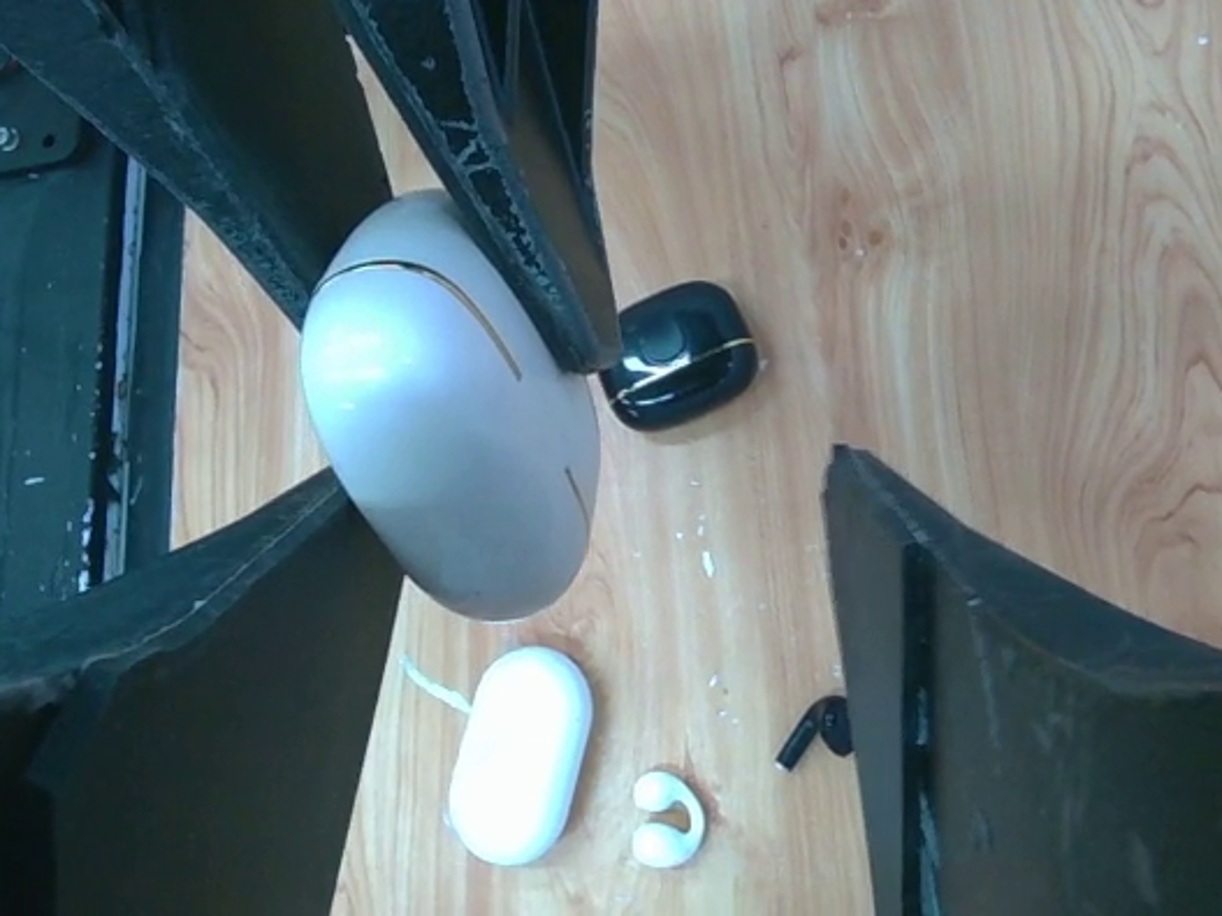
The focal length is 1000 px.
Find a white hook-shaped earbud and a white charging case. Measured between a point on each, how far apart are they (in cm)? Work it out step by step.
White hook-shaped earbud: pixel (662, 845), depth: about 30.9 cm
White charging case: pixel (451, 416), depth: about 10.9 cm
Offset across the image: about 14.9 cm
Depth offset = 30.9 - 10.9 = 20.0 cm
Total distance = sqrt(offset across the image^2 + depth offset^2) = sqrt(14.9^2 + 20.0^2) = 24.9 cm
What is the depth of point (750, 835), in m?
0.314
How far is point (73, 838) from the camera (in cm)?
6.6
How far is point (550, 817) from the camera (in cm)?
31.1
